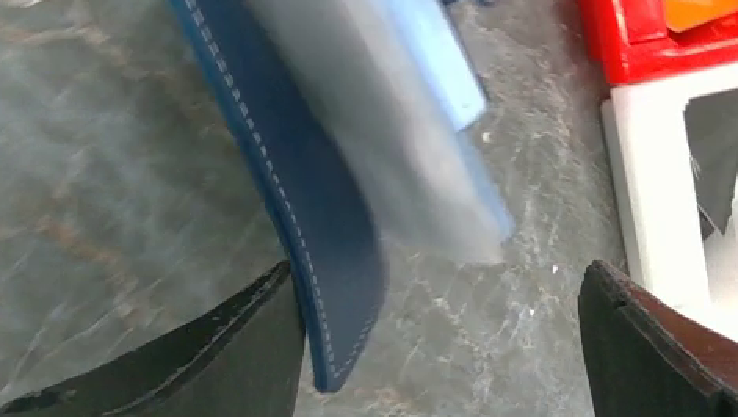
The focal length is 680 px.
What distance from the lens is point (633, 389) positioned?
0.101 metres

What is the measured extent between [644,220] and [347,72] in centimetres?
18.7

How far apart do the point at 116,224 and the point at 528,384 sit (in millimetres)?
183

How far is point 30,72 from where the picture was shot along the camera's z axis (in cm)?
16.8

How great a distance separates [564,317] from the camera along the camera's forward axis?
0.301m

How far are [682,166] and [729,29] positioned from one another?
6.6cm

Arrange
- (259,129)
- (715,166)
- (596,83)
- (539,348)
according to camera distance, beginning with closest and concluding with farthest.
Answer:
(259,129), (539,348), (596,83), (715,166)

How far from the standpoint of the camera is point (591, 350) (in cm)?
13.1

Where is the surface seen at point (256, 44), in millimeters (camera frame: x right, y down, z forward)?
(-24, -35, 149)

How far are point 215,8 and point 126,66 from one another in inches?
1.97

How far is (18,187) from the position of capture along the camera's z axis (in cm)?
16.7

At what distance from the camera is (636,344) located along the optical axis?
9.9 cm

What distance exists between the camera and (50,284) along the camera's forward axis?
171 millimetres

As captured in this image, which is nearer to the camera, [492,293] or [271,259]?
[271,259]

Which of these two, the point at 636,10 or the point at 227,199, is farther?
the point at 636,10

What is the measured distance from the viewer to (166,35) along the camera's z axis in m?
0.187

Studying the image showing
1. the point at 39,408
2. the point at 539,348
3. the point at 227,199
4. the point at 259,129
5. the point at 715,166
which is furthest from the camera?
the point at 715,166

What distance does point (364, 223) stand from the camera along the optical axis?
174 mm

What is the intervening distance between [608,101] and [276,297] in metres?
0.232

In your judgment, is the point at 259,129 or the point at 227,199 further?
the point at 227,199

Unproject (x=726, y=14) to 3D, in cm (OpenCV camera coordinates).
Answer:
(17.9, -9.7, 31.8)

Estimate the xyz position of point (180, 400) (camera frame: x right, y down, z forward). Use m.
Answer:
(-0.022, 0.022, 0.082)
